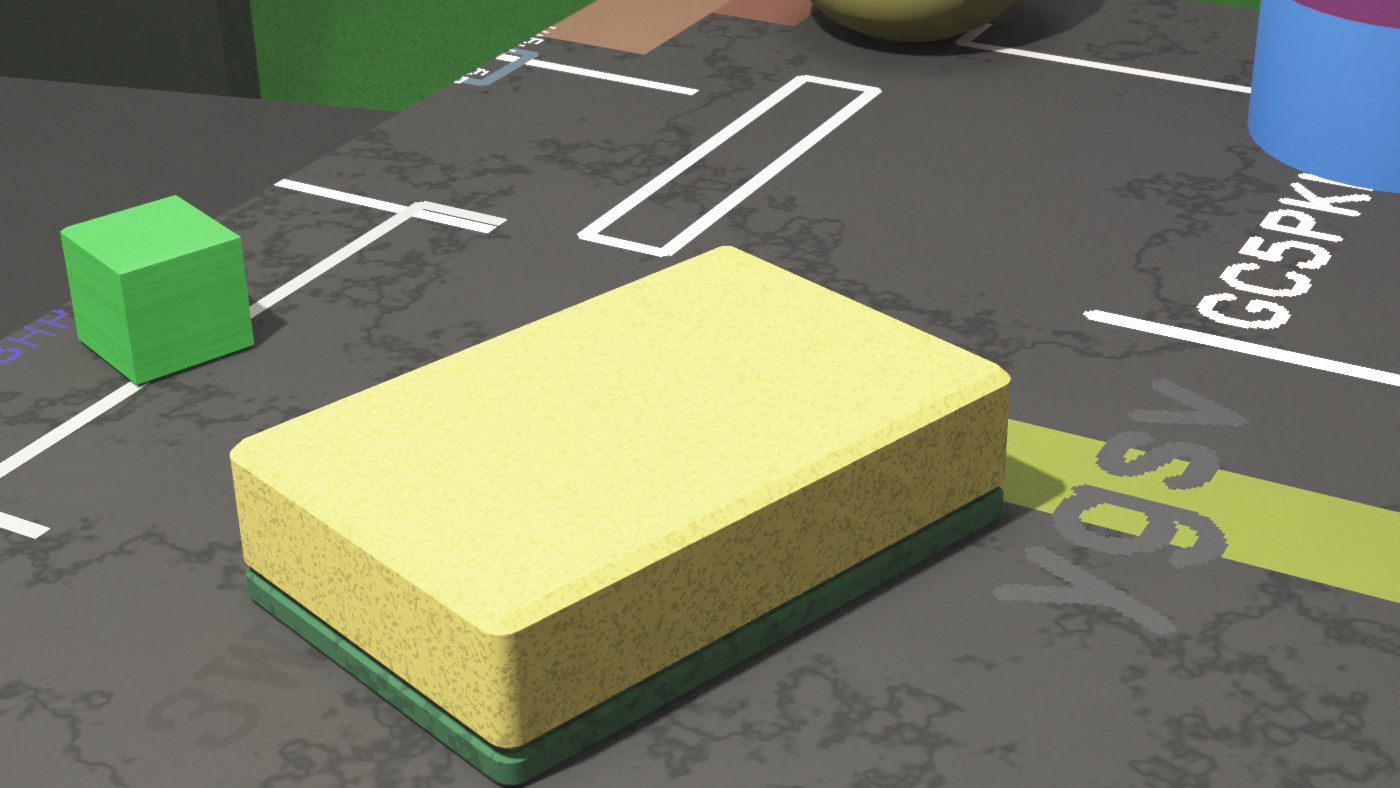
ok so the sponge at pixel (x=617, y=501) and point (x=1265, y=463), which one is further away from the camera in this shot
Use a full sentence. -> Of the sponge at pixel (x=617, y=501) and point (x=1265, y=463), the one with the larger depth is point (x=1265, y=463).
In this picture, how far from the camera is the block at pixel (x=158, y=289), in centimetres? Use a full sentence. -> The camera is separated from the block at pixel (x=158, y=289) by 44.1 cm.
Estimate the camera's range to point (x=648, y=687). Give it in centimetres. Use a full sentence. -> The distance between the lens and point (x=648, y=687) is 34.7 cm.
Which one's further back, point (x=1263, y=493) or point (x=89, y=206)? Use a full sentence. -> Ranking point (x=1263, y=493) and point (x=89, y=206) by depth, the farther comes out as point (x=89, y=206).
